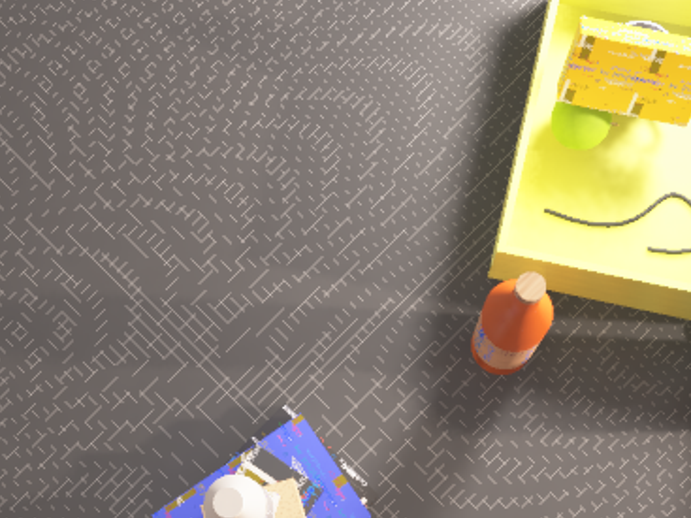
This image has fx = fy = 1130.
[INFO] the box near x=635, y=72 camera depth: 1.37m.
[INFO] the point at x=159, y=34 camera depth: 1.58m.
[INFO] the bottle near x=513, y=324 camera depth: 1.23m.
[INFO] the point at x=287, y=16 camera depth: 1.58m.
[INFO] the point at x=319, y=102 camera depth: 1.54m.
